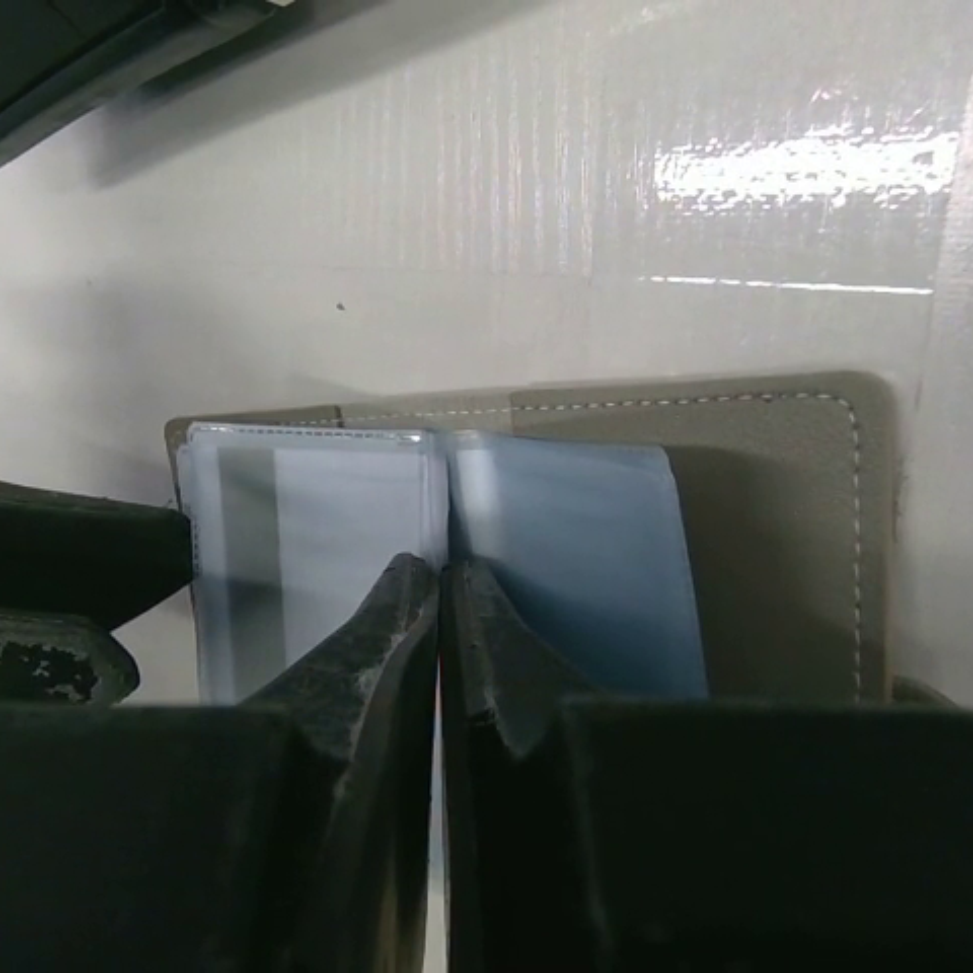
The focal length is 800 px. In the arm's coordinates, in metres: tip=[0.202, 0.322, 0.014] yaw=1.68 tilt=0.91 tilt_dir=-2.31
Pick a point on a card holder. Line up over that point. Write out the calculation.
Card holder: at (785, 528)
Spot straight below the gripper: (465, 570)
Error right in the picture ≈ 0.060 m
Error up in the picture ≈ 0.021 m
Picture right, in the arm's axes = (cos(yaw), sin(yaw)) = (cos(1.68), sin(1.68)) = (-0.109, 0.994)
Picture up, in the arm's axes = (-sin(yaw), cos(yaw)) = (-0.994, -0.109)
Move = error right * picture right + error up * picture up = 0.060 * (-0.109, 0.994) + 0.021 * (-0.994, -0.109) = (-0.027, 0.057) m
New position = tip + move = (0.202, 0.322) + (-0.027, 0.057) = (0.175, 0.379) m
Length of the move = sqrt((-0.027)^2 + 0.057^2) = 0.063 m
Lined up before moving (within 0.02 m)? 0.063 >= 0.02, so no
